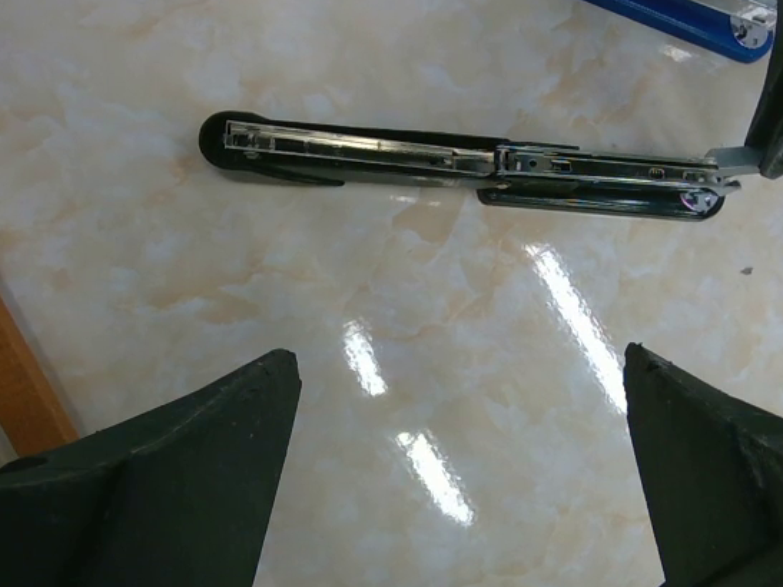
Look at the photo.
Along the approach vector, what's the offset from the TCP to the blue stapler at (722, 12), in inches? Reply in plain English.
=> For the fingertips to be even with the blue stapler at (722, 12), the arm must advance 10.4 in.
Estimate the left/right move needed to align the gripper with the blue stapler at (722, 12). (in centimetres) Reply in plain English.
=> Relative to the jaws, the side-to-side position of the blue stapler at (722, 12) is 15.8 cm to the right.
